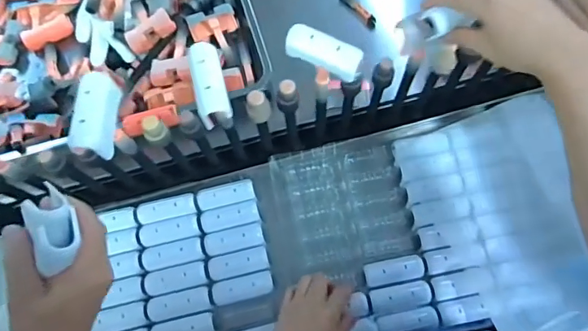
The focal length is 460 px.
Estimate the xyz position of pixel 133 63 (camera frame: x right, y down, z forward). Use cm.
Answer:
(-24.9, -16.0, 72.5)

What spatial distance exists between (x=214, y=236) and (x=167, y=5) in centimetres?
40.0

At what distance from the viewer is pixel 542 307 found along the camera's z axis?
1.744 feet

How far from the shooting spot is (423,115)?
0.67 m

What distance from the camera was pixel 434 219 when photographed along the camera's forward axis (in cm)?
59.5

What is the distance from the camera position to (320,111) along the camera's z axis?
578 mm

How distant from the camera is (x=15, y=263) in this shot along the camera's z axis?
35.7 cm

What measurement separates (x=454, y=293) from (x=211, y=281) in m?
0.30

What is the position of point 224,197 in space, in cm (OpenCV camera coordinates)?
(-9.3, 4.2, 61.7)

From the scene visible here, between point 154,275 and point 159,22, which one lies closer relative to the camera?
point 154,275

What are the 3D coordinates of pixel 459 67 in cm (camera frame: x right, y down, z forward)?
(21.8, -12.8, 58.8)

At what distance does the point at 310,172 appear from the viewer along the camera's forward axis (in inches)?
25.43

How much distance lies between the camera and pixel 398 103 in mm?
646

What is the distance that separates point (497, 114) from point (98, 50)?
0.61m

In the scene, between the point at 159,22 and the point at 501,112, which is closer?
the point at 501,112

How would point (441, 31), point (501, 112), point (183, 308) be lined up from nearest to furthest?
1. point (441, 31)
2. point (183, 308)
3. point (501, 112)

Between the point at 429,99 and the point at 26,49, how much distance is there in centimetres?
64.2

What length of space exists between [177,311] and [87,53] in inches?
17.20

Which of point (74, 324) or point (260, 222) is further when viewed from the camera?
point (260, 222)

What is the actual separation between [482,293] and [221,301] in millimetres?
323

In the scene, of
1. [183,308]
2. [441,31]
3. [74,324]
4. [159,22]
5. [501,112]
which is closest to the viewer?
[74,324]

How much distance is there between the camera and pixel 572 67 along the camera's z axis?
36.4 cm

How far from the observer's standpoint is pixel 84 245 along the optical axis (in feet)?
1.22
